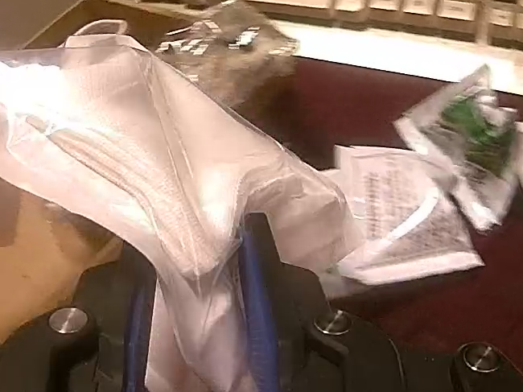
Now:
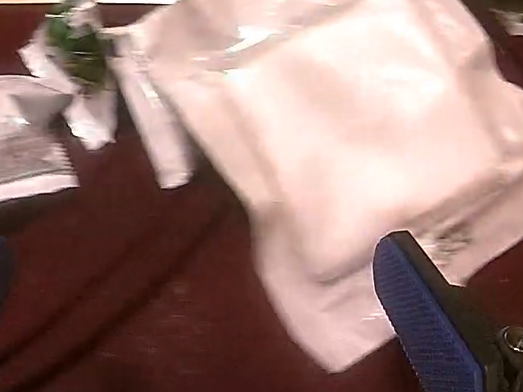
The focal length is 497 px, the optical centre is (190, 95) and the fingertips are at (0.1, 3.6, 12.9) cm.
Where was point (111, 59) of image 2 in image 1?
[515, 154]
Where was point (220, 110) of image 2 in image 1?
out of view
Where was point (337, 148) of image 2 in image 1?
out of view
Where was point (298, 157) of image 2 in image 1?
out of view
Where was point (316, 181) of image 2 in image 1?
out of view
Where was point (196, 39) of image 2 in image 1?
out of view
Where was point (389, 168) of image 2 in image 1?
out of view
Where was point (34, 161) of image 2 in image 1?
[450, 240]
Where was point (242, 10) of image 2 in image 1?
out of view
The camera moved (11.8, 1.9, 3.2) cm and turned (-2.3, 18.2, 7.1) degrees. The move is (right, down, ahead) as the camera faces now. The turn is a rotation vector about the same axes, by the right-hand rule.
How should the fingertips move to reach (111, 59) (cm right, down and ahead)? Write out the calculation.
Match in image 1: (515, 154)
Lens distortion: too large to triangulate
Depth ≈ 20.5 cm
Right of the camera = (x − centre x) × depth ÷ focal length = (111 − 190) × 20.5 ÷ 497 = -3.3 cm
Down from the camera = (y − centre y) × depth ÷ focal length = (59 − 95) × 20.5 ÷ 497 = -1.5 cm
Offset = (right, down, depth) − fingertips = (-3.3, -1.5, 20.5) − (0.1, 3.6, 12.9) = (-3.4, -5.1, 7.6) cm
Between the fingers? no
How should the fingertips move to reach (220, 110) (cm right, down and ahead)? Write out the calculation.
Match in image 1: out of view, so can't triangulate
Depth ≈ 16.5 cm
Right of the camera = (x − centre x) × depth ÷ focal length = (220 − 190) × 16.5 ÷ 497 = 1.0 cm
Down from the camera = (y − centre y) × depth ÷ focal length = (110 − 95) × 16.5 ÷ 497 = 0.5 cm
Offset = (right, down, depth) − fingertips = (1.0, 0.5, 16.5) − (0.1, 3.6, 12.9) = (0.9, -3.1, 3.6) cm
Between the fingers? no
